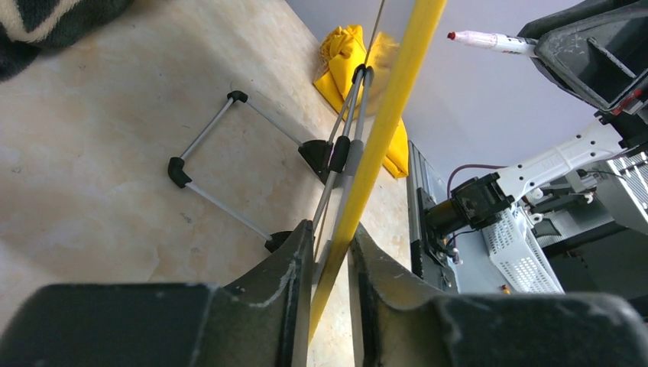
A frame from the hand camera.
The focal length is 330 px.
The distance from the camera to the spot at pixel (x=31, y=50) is 207 millimetres.
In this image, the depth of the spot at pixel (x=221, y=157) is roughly 308 millimetres.
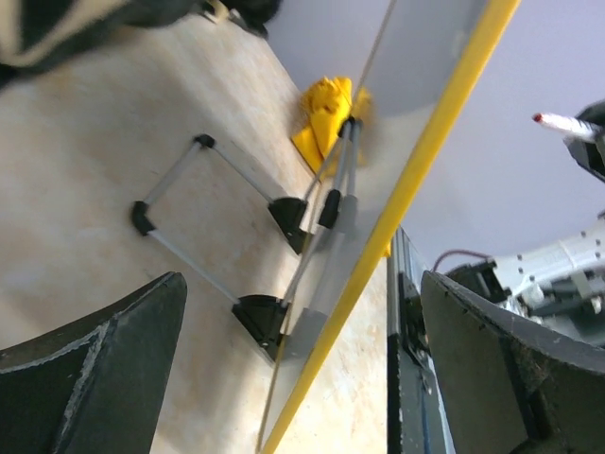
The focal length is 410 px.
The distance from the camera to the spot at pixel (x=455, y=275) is 629 millimetres.
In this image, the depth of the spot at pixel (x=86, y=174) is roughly 259 millimetres.
